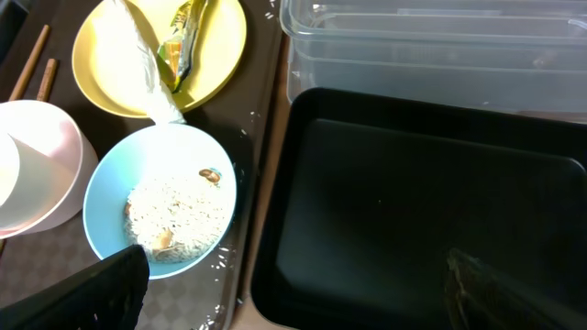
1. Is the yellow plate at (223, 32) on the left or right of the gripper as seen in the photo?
Left, no doubt.
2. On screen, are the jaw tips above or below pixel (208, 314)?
In the picture, the jaw tips are above pixel (208, 314).
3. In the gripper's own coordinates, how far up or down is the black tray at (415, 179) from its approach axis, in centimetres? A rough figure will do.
It's 5 centimetres down in the gripper's frame.
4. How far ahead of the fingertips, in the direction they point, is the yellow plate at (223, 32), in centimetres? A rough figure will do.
The yellow plate at (223, 32) is 27 centimetres ahead.
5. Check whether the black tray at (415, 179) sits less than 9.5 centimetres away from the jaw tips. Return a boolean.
false
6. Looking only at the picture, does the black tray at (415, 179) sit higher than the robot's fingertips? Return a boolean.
True.
